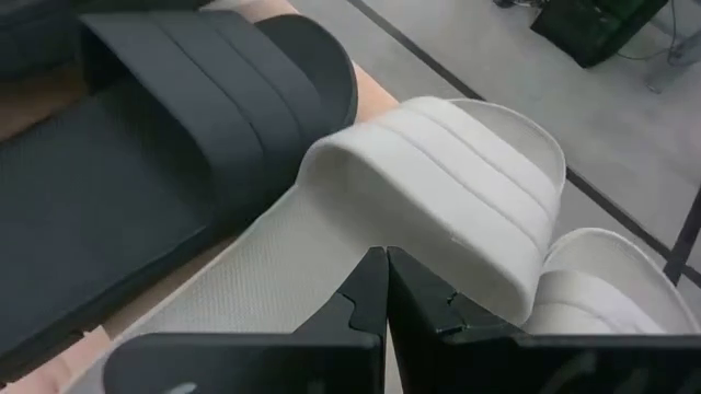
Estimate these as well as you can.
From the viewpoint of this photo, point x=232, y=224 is 14.3 centimetres away.
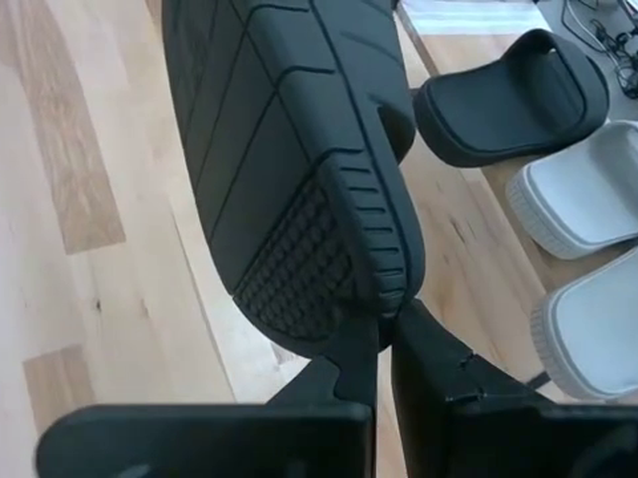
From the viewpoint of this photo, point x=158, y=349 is 35.5 centimetres away.
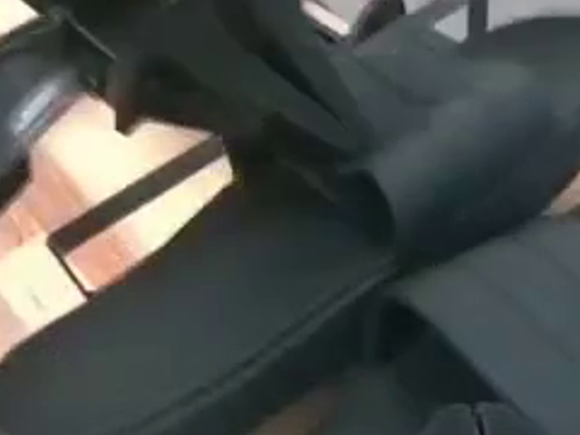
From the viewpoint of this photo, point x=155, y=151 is 56.5 centimetres away.
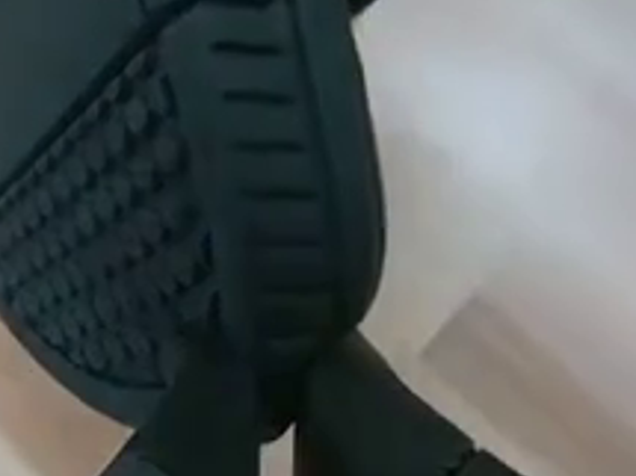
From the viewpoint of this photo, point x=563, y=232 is 24.9 centimetres away.
